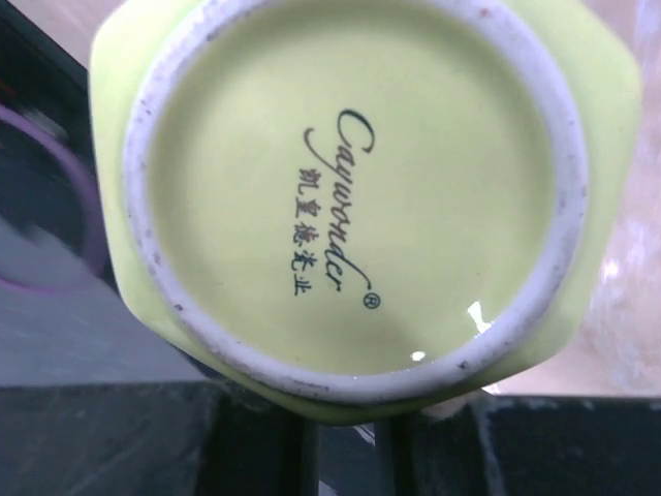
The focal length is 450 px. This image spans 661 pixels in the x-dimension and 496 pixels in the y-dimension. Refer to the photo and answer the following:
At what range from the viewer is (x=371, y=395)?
60mm

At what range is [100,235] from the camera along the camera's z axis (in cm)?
32.3

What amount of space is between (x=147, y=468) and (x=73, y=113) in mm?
345

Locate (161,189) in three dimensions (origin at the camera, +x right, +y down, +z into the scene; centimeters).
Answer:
(-2.1, -0.7, 5.7)

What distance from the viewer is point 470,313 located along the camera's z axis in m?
0.057

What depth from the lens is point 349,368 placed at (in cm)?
6.0

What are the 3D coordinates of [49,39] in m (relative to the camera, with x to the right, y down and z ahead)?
(-0.195, -0.144, 0.319)

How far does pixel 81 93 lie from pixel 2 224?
0.116 m

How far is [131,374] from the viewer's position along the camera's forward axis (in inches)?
13.17

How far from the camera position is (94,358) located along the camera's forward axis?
0.339 m

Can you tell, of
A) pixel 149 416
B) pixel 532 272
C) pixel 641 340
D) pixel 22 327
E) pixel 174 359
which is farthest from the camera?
pixel 22 327

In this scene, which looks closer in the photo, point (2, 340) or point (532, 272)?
point (532, 272)

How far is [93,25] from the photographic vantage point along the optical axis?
0.311 meters

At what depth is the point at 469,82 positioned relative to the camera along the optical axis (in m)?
0.053

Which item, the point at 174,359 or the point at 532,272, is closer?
the point at 532,272

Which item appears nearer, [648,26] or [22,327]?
[648,26]

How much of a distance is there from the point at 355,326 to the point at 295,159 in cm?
2.3

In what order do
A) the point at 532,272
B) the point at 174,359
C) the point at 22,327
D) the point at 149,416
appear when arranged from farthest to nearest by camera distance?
the point at 22,327 → the point at 174,359 → the point at 532,272 → the point at 149,416

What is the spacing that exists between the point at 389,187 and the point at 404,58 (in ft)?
0.051

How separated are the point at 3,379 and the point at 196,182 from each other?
0.400 meters

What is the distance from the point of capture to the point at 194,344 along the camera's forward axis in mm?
62

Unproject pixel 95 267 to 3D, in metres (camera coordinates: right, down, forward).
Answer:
(-0.167, 0.014, 0.327)

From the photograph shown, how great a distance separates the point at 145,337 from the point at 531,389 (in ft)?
0.883
